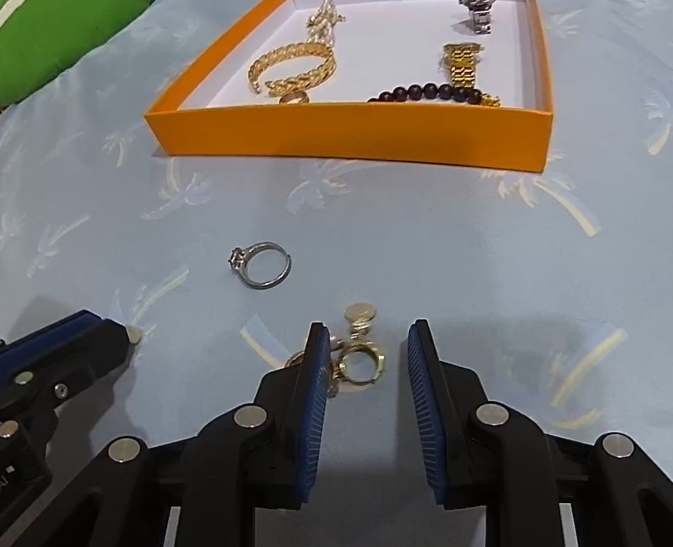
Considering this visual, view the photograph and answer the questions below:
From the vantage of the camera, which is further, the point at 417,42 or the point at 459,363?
the point at 417,42

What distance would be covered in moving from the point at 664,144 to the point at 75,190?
1.134ft

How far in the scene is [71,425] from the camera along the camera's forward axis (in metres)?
0.140

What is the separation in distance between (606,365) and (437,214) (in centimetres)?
8.5

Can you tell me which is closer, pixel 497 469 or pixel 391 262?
pixel 497 469

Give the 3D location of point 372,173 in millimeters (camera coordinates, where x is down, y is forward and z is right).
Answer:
(-43, 179, 16)

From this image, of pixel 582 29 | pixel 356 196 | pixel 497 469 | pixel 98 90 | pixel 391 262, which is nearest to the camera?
pixel 497 469

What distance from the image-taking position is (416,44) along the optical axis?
23.7 cm

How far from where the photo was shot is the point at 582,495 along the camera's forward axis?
0.212 feet

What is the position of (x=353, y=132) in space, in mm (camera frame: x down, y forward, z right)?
(-60, 172, 7)

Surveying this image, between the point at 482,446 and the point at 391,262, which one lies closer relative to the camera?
the point at 482,446

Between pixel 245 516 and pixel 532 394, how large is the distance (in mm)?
89

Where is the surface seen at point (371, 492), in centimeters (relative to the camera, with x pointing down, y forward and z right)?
(6.3, 10.8, 0.9)

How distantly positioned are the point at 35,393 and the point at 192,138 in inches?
6.15

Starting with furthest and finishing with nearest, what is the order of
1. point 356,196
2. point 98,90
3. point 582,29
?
point 98,90 > point 582,29 > point 356,196

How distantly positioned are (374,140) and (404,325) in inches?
3.26

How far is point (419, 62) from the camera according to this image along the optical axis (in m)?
0.224

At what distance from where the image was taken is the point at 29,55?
40.7cm

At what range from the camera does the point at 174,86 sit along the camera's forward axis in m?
0.218

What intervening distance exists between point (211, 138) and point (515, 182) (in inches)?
5.91

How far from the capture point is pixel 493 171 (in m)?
0.163

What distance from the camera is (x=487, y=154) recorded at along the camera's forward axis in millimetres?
159

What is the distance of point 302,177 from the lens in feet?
0.617
